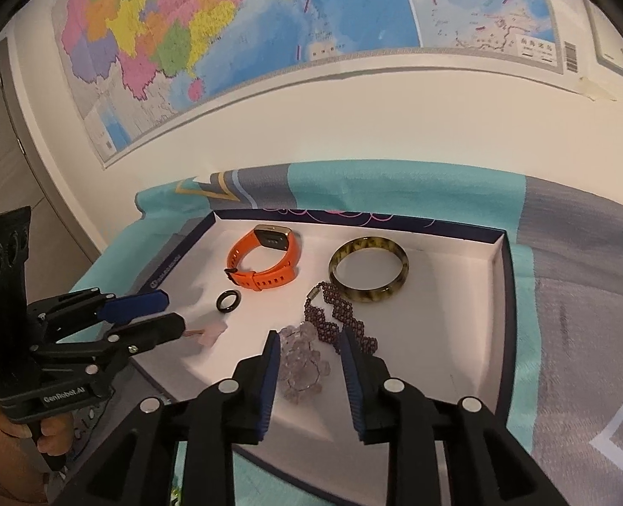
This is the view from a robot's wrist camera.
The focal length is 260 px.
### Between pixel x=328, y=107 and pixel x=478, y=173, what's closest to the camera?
Pixel x=478, y=173

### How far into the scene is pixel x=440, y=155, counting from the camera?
Approximately 21.8 cm

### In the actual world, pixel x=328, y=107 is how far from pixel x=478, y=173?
Approximately 15.9 cm

